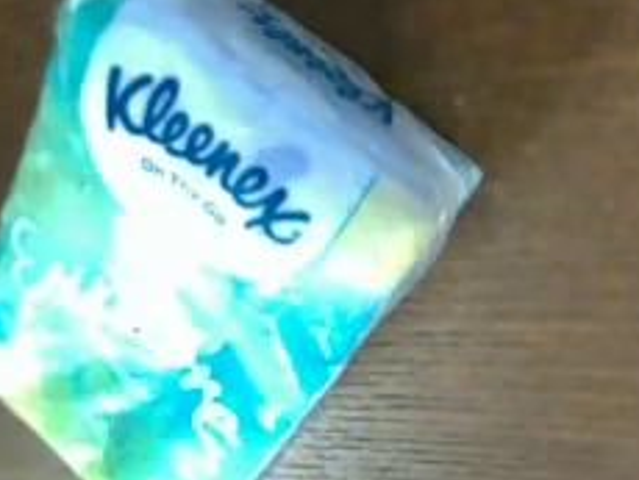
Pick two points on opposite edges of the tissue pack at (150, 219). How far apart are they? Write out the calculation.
Real size ≈ 5.4 cm
Edges: (31, 125), (340, 369)
Size in the image = √((340 - 31)² + (369 - 125)²) = 394 px
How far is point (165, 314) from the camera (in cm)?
12.4
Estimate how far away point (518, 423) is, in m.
0.13
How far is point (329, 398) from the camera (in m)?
0.15
